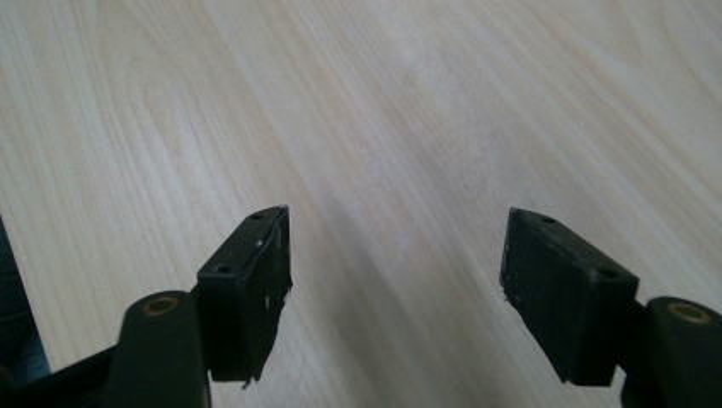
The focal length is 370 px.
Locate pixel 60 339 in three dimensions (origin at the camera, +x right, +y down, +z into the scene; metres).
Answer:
(-0.108, 0.049, 0.133)

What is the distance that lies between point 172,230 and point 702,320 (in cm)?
14.9

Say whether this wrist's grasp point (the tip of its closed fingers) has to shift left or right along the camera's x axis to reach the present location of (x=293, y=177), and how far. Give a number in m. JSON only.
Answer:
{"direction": "left", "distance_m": 0.034}

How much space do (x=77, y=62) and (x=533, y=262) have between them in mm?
190

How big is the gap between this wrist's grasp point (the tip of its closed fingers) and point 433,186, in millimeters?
32

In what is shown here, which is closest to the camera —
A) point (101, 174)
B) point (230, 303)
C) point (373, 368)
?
point (230, 303)

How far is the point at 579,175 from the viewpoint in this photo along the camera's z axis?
0.134 metres

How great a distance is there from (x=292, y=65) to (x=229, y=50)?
28 mm

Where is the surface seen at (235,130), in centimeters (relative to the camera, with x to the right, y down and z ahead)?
(-4.9, -2.9, 14.5)

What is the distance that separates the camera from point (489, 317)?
0.125m

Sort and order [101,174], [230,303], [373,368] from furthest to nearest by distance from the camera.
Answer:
1. [101,174]
2. [373,368]
3. [230,303]

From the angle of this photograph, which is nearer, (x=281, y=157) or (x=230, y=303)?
(x=230, y=303)

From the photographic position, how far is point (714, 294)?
0.123 m

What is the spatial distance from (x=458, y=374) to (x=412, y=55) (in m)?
0.119

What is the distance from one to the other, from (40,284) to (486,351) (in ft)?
0.536

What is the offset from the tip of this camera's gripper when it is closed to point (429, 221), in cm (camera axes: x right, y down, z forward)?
(1.6, 0.0, 2.1)

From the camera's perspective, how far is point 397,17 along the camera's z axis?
151 mm

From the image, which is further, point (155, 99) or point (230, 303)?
point (155, 99)

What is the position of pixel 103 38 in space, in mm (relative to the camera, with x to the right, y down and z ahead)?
(-111, -71, 158)

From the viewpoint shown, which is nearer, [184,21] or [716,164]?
[716,164]

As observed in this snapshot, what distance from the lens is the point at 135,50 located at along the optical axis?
15.6 cm

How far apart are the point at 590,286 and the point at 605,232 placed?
7.8 cm

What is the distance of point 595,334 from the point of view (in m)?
0.068

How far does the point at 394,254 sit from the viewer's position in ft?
0.432

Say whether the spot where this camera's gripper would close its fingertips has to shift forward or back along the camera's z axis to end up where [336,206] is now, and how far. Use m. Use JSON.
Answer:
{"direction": "forward", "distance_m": 0.024}

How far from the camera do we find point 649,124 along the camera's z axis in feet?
0.447

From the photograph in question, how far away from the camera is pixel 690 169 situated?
13.2 cm
